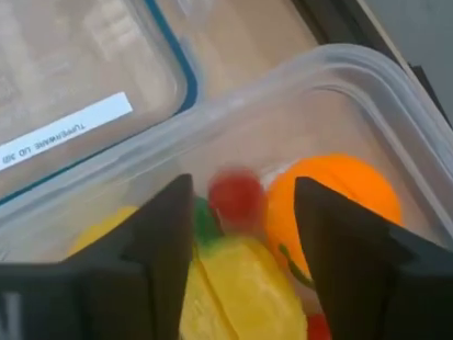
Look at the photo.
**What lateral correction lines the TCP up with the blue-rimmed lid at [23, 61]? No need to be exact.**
0.11 metres to the left

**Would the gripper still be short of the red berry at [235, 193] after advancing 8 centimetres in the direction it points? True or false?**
False

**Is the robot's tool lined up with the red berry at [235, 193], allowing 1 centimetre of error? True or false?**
False

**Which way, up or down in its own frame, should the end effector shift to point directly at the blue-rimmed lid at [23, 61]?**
Up

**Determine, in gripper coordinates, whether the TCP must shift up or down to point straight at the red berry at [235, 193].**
Down

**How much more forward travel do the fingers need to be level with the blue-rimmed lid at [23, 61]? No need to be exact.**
0.10 metres

